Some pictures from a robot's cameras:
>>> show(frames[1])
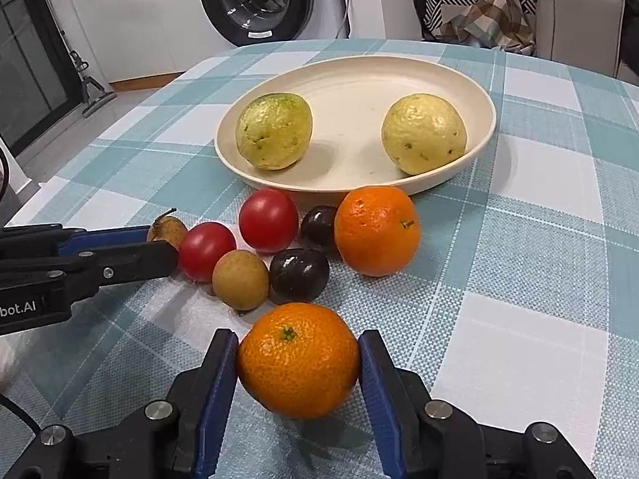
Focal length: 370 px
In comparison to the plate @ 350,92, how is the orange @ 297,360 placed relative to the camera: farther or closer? Closer
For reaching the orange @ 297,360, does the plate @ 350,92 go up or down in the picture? Down
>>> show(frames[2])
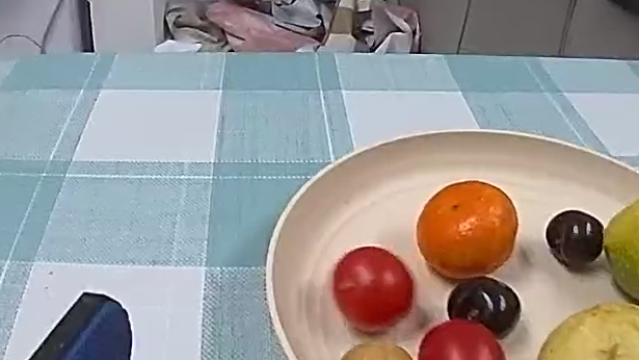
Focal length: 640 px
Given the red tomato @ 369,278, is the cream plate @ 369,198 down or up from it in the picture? Up
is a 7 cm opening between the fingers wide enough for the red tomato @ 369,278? Yep
